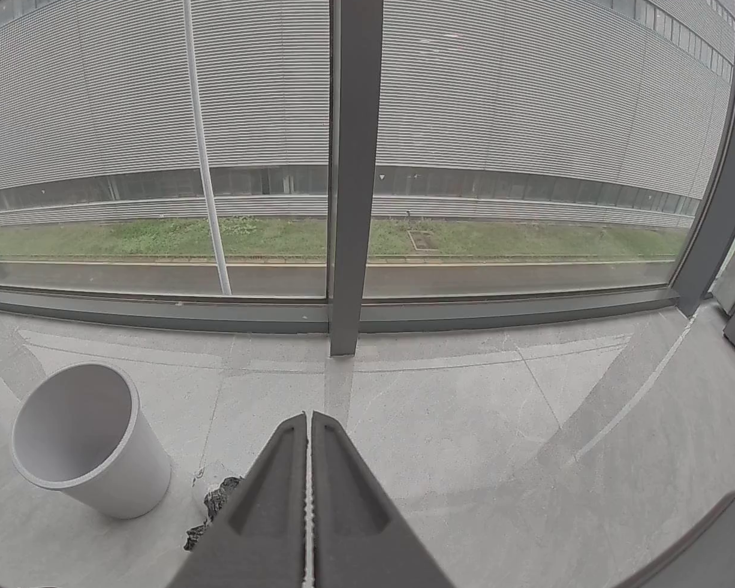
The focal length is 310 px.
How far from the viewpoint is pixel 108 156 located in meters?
0.544

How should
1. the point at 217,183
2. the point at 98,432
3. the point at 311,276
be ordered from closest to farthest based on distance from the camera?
the point at 98,432
the point at 217,183
the point at 311,276

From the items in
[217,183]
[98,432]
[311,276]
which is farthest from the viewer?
[311,276]

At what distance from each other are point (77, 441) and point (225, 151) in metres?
0.690

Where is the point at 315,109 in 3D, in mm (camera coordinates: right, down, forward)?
(-98, -387, 579)

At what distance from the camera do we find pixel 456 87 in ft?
1.934

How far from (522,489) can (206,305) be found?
0.892 metres

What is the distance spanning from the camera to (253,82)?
0.520 meters

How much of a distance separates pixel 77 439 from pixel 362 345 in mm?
687

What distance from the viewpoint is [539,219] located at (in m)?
0.843

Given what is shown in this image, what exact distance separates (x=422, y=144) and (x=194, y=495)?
868mm

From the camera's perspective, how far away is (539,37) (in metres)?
0.530

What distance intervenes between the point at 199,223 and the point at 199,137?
0.736 feet

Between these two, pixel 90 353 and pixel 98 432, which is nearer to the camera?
pixel 98 432

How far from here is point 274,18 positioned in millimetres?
445

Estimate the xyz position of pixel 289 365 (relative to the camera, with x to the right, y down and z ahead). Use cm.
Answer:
(-18.7, 18.1, 75.2)

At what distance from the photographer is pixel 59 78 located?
39.0 cm

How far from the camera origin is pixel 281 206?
709 millimetres

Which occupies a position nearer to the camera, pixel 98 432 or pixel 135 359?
pixel 98 432

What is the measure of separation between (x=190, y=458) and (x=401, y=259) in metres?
0.695

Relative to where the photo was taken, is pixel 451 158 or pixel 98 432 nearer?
pixel 98 432

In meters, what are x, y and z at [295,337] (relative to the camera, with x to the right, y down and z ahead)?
(-0.192, 0.121, 0.826)

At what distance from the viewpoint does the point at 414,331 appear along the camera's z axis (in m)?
0.886
